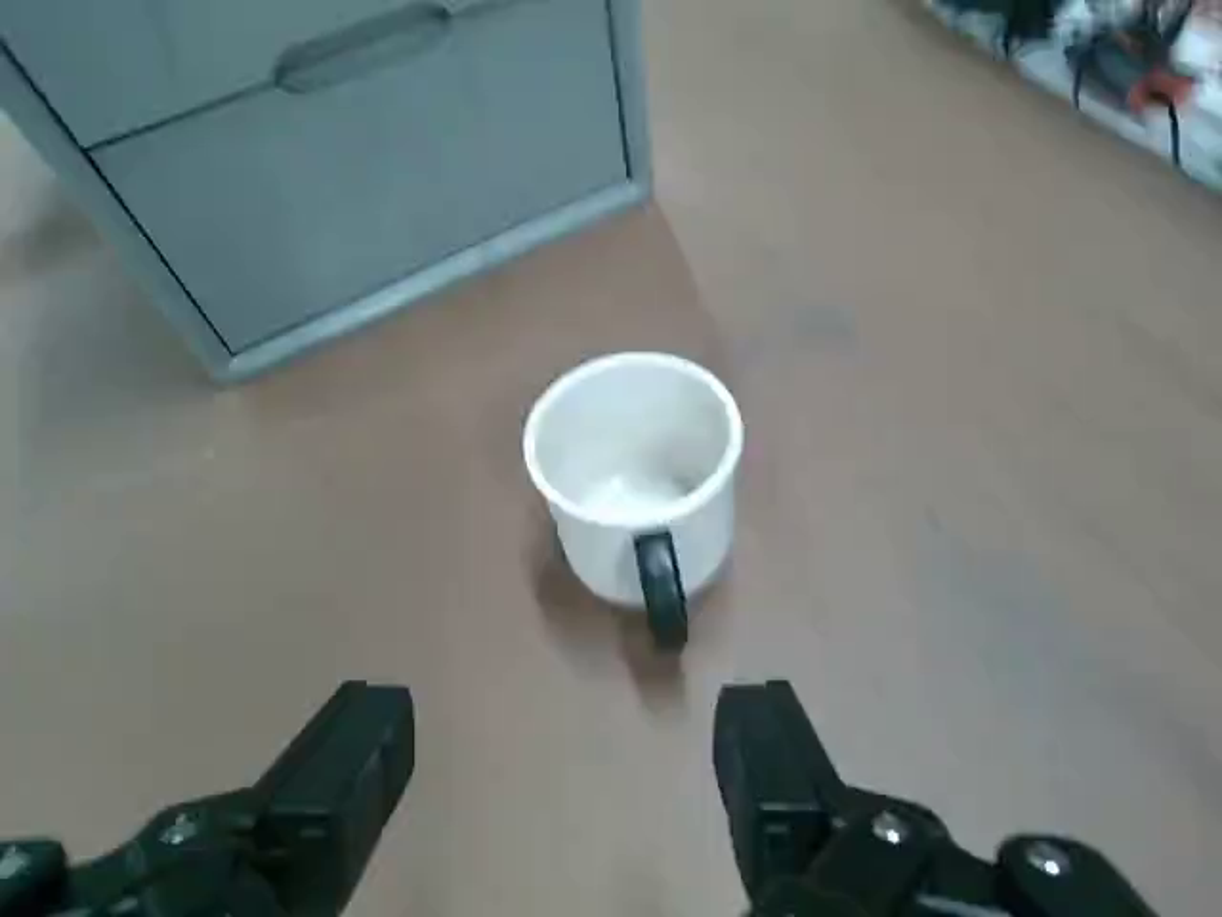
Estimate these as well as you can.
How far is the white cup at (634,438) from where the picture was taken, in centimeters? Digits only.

37.8

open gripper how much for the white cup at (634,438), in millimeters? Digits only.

88

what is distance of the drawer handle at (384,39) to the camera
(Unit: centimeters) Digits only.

41.5

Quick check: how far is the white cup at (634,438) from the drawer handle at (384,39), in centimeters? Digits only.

27.1

